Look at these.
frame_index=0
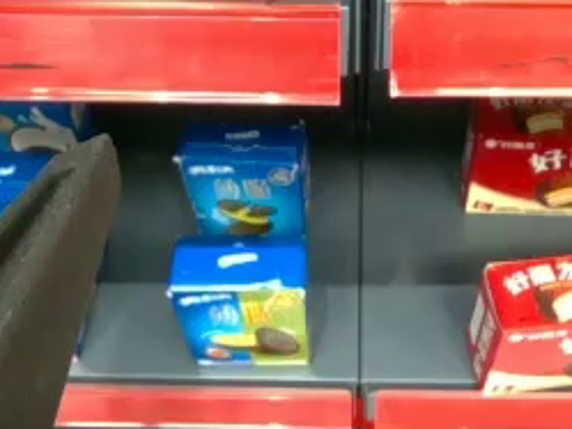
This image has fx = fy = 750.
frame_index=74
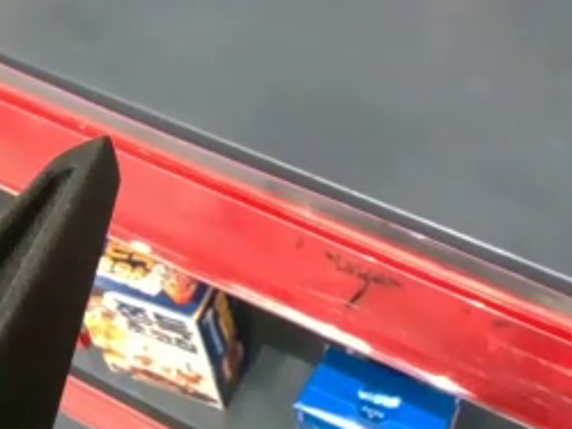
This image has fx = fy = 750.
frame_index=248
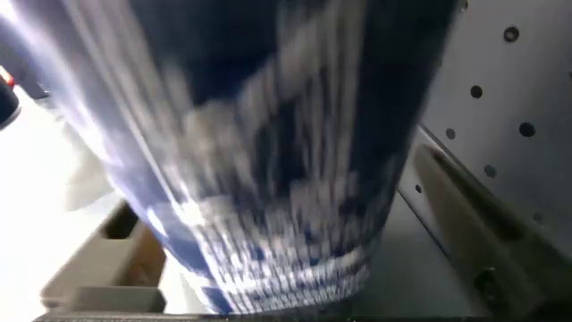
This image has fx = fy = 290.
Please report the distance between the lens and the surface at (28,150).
approximately 252 mm
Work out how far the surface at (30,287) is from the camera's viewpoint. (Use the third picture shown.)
approximately 182 mm
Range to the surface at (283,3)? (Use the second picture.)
approximately 299 mm
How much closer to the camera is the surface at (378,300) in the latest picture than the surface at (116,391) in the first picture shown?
414 mm
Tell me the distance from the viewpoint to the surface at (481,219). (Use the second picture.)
approximately 243 mm
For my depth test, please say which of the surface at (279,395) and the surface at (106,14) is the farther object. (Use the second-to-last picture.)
the surface at (279,395)
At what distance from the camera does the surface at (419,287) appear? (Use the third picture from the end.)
approximately 635 mm
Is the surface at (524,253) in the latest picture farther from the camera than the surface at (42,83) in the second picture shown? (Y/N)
N
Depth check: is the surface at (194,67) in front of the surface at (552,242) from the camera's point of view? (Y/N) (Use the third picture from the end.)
Y
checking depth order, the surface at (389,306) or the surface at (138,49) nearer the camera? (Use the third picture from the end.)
the surface at (138,49)
